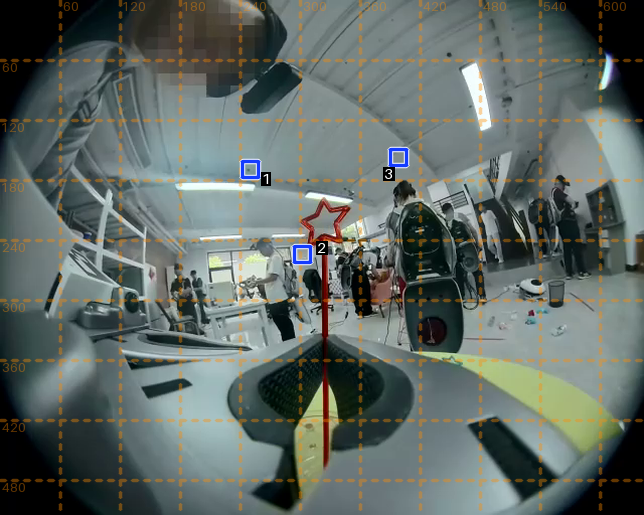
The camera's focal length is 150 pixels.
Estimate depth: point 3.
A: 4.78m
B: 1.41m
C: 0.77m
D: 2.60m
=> D
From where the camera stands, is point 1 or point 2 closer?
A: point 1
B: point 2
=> A
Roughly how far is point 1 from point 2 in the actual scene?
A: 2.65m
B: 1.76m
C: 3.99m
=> C
